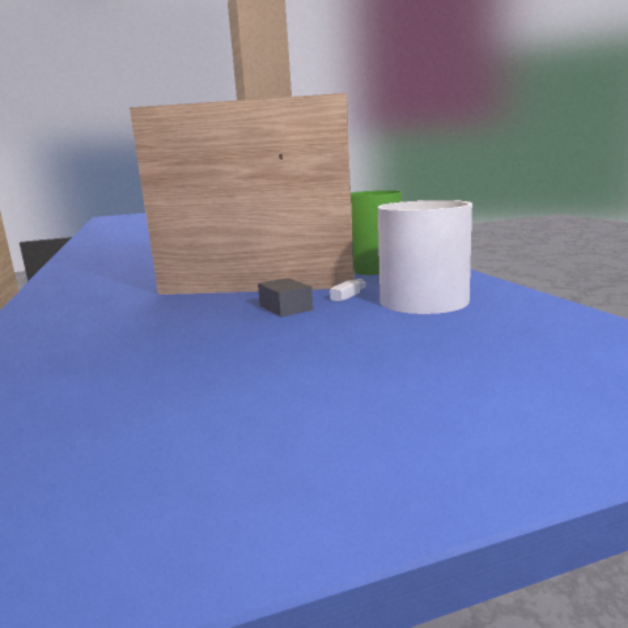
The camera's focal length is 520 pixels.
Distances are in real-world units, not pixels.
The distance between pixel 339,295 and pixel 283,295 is 6.6 centimeters.
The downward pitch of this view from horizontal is 17 degrees.
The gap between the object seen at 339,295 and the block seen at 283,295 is 3.0 centimeters.
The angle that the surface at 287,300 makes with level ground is 90 degrees.
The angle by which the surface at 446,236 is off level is 90 degrees.
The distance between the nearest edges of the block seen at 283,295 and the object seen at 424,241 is 6.6 centimeters.
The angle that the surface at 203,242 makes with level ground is 90 degrees.
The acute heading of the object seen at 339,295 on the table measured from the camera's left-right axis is 55 degrees.
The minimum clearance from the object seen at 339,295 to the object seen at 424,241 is 2.9 centimeters.
